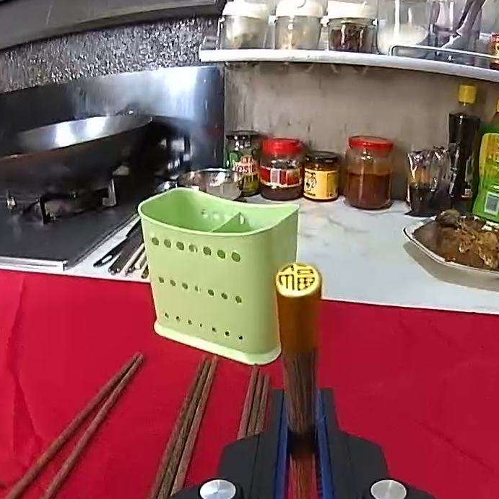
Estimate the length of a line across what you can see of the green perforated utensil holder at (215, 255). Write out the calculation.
Physical size ≈ 15.2 cm
Edges: (199, 347), (222, 199)
Apparent size = √((222 − 199)² + (347 − 199)²) = 150 px
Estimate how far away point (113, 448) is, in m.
0.313
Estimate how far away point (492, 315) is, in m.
0.497
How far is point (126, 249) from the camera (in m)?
0.633
